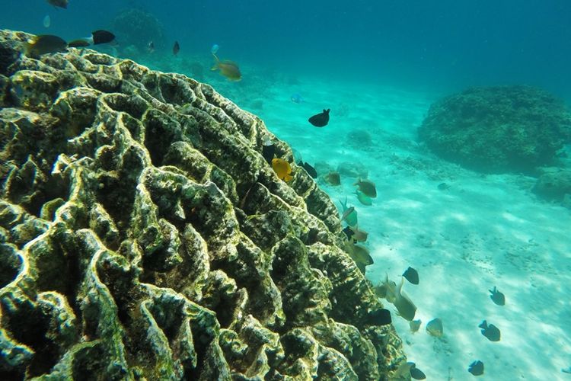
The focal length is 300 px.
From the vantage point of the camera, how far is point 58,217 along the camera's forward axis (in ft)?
5.62

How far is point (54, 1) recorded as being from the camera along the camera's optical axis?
6.40 meters

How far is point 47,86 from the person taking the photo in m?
2.79

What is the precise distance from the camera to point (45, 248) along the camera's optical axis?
1.57 m

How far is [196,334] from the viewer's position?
174 centimetres

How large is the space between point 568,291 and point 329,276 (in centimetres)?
1104

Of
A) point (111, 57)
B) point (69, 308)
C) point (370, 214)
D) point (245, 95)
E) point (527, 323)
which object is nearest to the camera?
point (69, 308)

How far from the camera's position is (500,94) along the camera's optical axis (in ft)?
65.5

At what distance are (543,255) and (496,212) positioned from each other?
2.74 metres

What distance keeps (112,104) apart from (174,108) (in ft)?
2.11

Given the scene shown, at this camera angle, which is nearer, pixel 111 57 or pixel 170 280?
pixel 170 280

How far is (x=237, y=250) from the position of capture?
7.48ft

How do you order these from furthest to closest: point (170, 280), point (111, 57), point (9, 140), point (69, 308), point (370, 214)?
1. point (370, 214)
2. point (111, 57)
3. point (9, 140)
4. point (170, 280)
5. point (69, 308)

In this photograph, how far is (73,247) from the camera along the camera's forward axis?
5.54 ft

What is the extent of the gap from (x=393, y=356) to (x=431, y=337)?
13.7 ft

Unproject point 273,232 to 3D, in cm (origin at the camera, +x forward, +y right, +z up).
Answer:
(266, -11, -37)

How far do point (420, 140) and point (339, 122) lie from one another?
6130 mm

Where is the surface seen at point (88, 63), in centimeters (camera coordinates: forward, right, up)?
(349, -231, 148)

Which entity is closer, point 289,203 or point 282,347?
point 282,347

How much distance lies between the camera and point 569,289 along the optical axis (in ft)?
32.3

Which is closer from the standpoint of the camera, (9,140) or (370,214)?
(9,140)

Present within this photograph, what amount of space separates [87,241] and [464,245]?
1223 centimetres

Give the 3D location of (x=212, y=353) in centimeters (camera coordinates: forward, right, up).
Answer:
(171, -42, -94)
